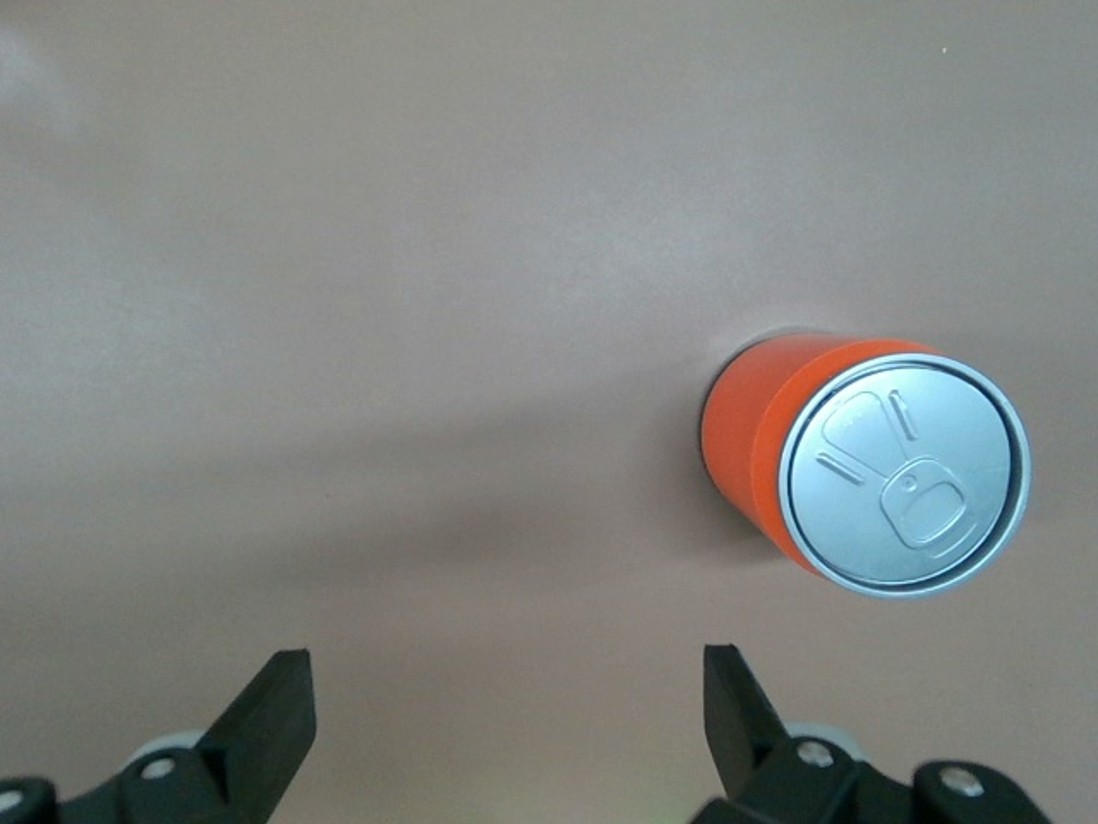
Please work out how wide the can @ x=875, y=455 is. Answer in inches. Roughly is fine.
7 inches

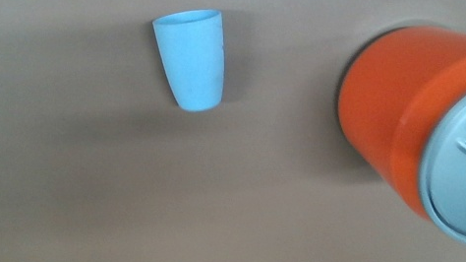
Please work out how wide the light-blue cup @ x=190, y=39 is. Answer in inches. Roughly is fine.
3 inches

